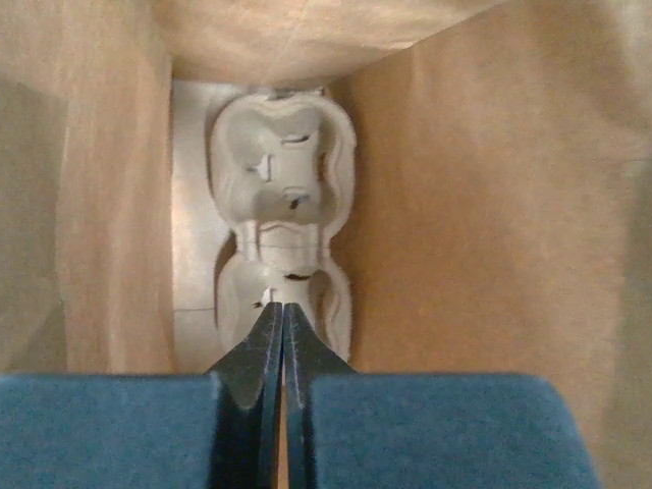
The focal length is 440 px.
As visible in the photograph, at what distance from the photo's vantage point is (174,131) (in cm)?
32.5

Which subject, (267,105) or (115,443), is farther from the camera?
(267,105)

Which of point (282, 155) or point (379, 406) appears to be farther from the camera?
point (282, 155)

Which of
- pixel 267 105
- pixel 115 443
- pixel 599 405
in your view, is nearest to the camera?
pixel 115 443

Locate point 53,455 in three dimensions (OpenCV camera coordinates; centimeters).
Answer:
(-1.9, 1.5, 2.8)

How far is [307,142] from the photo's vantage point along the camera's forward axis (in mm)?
339

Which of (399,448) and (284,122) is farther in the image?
(284,122)

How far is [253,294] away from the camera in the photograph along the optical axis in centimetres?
34.8

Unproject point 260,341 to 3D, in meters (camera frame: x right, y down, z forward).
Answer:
(-0.015, 0.023, 0.101)

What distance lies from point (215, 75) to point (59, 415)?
310 millimetres

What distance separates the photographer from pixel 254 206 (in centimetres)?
33.8

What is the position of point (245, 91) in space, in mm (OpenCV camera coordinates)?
(-62, -116, 329)

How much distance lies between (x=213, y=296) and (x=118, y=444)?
338mm

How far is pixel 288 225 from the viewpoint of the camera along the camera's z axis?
1.116 ft

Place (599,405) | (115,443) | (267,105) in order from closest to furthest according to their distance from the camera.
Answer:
1. (115,443)
2. (599,405)
3. (267,105)

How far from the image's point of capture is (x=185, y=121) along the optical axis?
0.325m

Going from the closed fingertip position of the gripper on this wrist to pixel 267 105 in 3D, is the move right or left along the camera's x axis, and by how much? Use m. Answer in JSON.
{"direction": "left", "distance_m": 0.030}

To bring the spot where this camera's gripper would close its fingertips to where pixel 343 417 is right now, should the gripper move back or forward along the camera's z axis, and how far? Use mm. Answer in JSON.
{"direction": "back", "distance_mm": 117}

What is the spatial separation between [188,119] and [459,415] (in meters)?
0.332

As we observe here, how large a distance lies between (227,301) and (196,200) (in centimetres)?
8.4

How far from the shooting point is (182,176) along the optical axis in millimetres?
332

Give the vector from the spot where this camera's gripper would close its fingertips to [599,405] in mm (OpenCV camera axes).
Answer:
(103, 33, 1)

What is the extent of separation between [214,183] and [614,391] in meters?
0.273

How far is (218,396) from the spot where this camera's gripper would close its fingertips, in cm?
11.5

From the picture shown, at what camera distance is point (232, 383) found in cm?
7.7

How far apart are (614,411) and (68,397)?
164 mm

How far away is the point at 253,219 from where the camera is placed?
0.336 m
